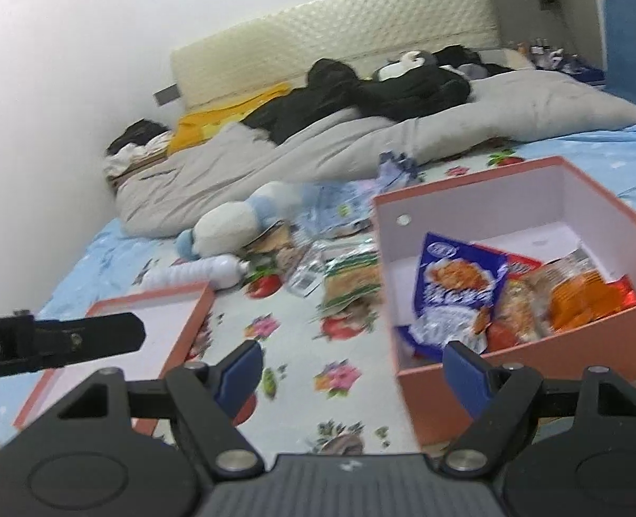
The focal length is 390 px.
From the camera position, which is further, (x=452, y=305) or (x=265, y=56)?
(x=265, y=56)

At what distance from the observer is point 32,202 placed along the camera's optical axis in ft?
4.65

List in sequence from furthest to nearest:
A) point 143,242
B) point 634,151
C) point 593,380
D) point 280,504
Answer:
1. point 143,242
2. point 634,151
3. point 593,380
4. point 280,504

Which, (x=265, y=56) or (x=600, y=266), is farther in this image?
(x=265, y=56)

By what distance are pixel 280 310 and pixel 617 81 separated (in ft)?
6.19

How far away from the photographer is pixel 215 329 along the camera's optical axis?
612mm

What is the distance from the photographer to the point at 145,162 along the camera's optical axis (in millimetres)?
1932

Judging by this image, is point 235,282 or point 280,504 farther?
point 235,282

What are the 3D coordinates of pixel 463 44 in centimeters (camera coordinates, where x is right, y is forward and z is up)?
(75.4, 176.1, 114.5)

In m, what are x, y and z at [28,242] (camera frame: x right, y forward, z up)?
(-1.274, 1.375, 0.064)

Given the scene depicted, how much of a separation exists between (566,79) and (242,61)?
162.6 centimetres

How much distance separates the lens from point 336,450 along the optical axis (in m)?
0.37

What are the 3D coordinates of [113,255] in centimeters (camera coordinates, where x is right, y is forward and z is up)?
(-59.4, 102.9, 0.7)

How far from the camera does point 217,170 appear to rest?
1150 millimetres

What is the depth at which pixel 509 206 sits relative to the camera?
0.55 m

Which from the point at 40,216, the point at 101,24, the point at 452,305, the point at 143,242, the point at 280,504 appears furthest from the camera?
the point at 101,24

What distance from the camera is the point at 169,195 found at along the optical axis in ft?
3.67

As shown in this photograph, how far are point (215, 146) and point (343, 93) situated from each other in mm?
484

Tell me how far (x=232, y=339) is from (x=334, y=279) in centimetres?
18.3

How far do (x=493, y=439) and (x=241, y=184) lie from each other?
884mm

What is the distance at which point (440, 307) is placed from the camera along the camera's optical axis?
0.43 m

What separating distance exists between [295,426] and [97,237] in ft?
3.78

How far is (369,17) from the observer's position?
1.76 meters
